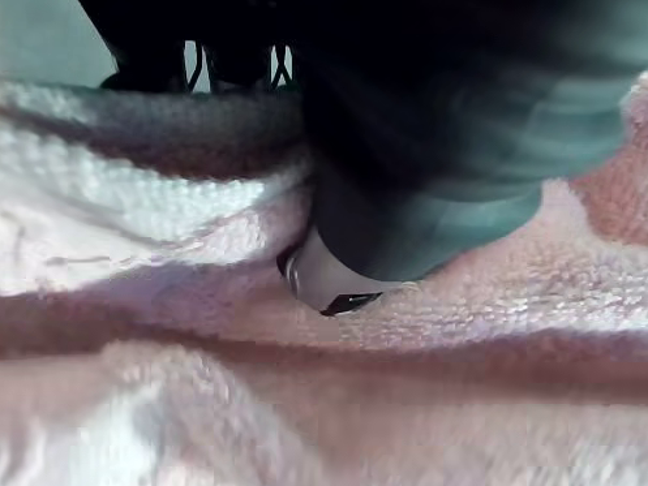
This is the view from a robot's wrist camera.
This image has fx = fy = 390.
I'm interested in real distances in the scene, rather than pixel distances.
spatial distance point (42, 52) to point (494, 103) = 17.7 cm
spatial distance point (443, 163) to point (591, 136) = 2.6 cm
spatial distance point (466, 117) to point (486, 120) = 0.4 cm
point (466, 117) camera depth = 6.1 cm
